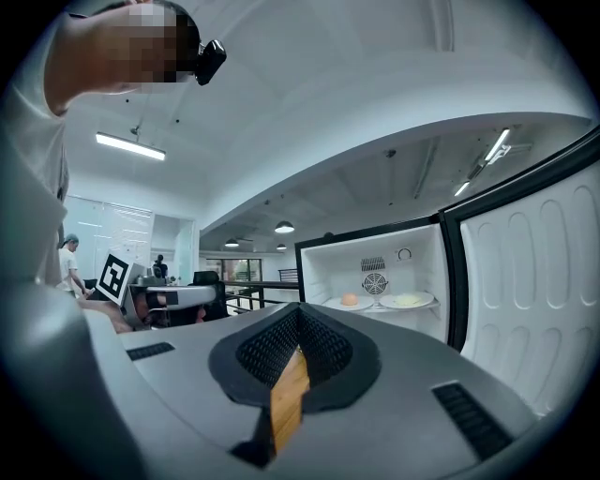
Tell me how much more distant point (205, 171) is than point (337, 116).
174 cm.
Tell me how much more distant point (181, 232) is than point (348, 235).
278 cm.
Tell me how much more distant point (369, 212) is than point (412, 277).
424 cm.
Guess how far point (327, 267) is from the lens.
56 cm.
